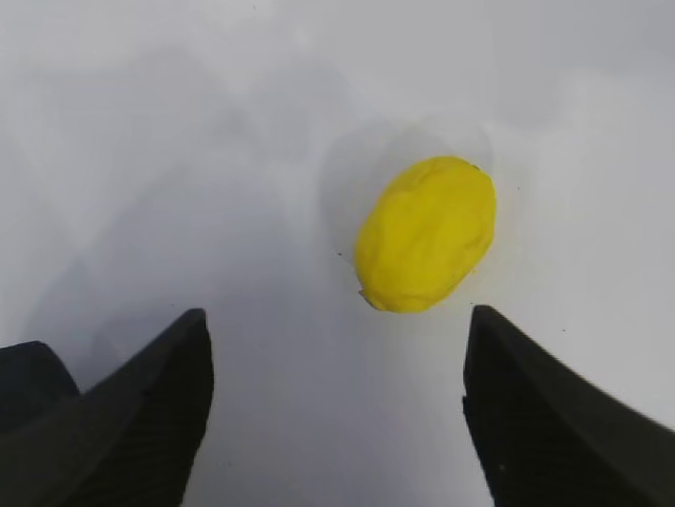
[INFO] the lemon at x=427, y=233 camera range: 0.196 metres
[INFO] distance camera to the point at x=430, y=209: 0.196 metres
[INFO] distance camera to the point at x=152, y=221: 0.299 metres
